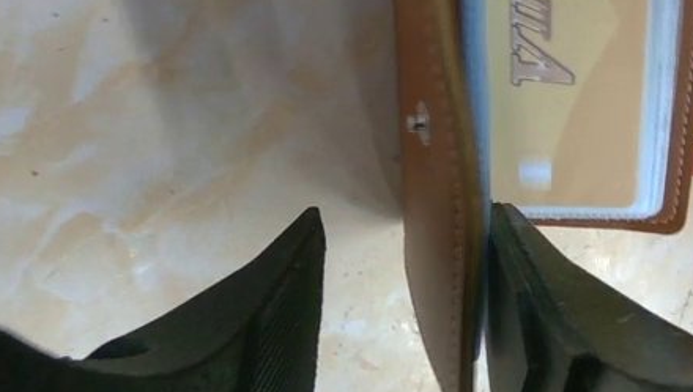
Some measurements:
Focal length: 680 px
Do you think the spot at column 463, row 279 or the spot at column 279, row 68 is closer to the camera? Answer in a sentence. Of the spot at column 463, row 279 and the spot at column 279, row 68, the one in front from the camera's view is the spot at column 463, row 279.
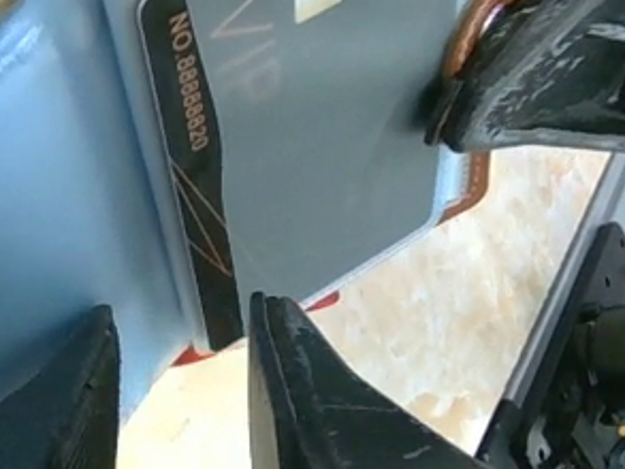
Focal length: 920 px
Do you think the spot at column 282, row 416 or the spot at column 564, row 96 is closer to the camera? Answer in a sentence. Of the spot at column 282, row 416 and the spot at column 564, row 96, the one in front from the camera's view is the spot at column 282, row 416.
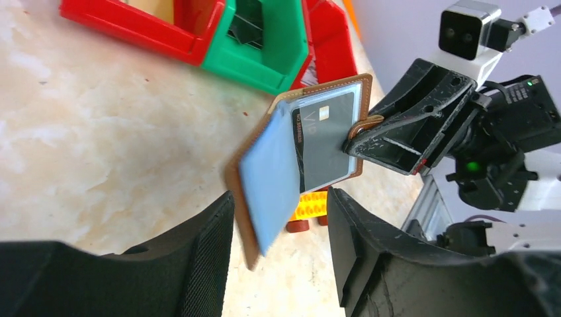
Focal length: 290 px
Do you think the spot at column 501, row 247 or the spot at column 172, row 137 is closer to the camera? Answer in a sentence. Of the spot at column 501, row 247 and the spot at column 172, row 137, the one in front from the camera's view is the spot at column 172, row 137.
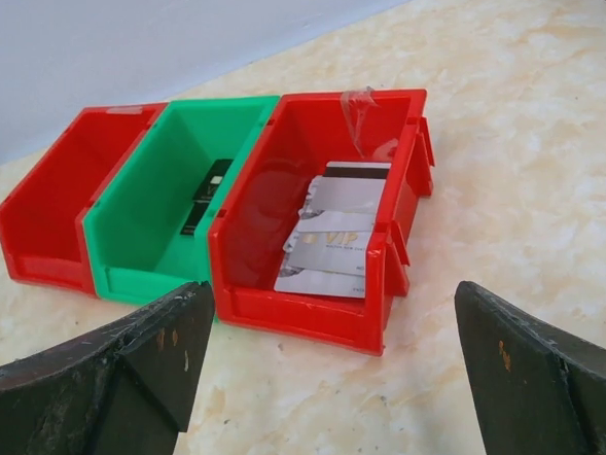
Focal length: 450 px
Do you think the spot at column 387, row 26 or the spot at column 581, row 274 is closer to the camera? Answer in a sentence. Of the spot at column 387, row 26 and the spot at column 581, row 274, the one in front from the camera's view is the spot at column 581, row 274.
